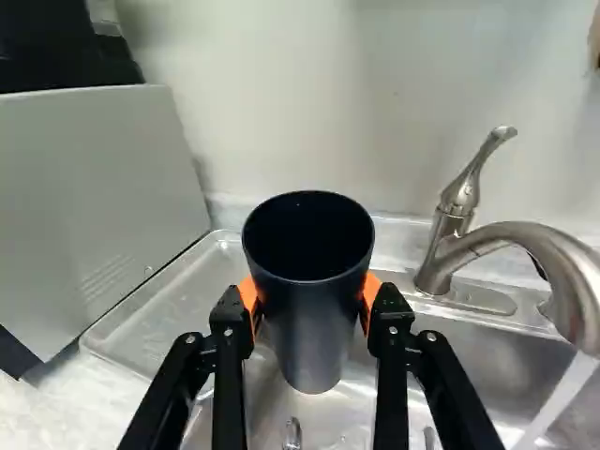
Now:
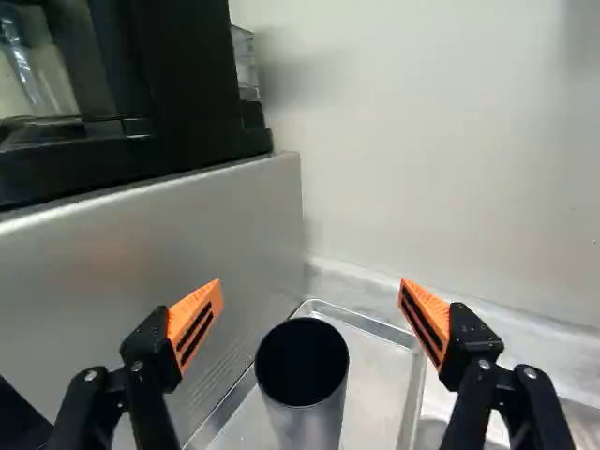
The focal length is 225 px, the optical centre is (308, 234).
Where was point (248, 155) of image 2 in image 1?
[112, 83]
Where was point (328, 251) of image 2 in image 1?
[228, 187]
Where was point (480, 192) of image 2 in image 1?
[320, 114]
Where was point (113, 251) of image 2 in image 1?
out of view
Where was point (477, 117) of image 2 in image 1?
[305, 48]
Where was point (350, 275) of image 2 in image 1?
[246, 203]
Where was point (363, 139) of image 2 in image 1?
[229, 74]
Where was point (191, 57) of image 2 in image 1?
out of view
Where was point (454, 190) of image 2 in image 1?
[303, 115]
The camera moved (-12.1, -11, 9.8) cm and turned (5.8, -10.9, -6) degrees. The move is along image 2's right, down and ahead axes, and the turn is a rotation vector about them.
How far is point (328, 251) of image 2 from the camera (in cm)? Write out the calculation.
Match in image 1: (228, 187)
Lens distortion: small
Corrected for the turn = (228, 187) rotated by (-5.8, 10.9, 6) degrees = (278, 207)
Parallax in x = 278 − 328 = -50 px
Pixels from centre = 278 − 308 = -30 px
Depth = (focal length × move right − pixels from centre × move ahead) ÷ parallax = (225 × (-12.1) − (-30) × 9.8) ÷ (-50) = (-2722.5 − (-294)) ÷ (-50) = -2428.5 ÷ (-50) = 48.6 cm
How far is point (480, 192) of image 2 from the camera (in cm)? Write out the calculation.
Match in image 1: (320, 114)
Lens distortion: small
Corrected for the turn = (320, 114) rotated by (-5.8, 10.9, 6) degrees = (374, 143)
Parallax in x = 374 − 480 = -106 px
Pixels from centre = 374 − 308 = 66 px
Depth = (focal length × move right − pixels from centre × move ahead) ÷ parallax = (225 × (-12.1) − 66 × 9.8) ÷ (-106) = (-2722.5 − 646.8) ÷ (-106) = -3369.3 ÷ (-106) = 31.8 cm
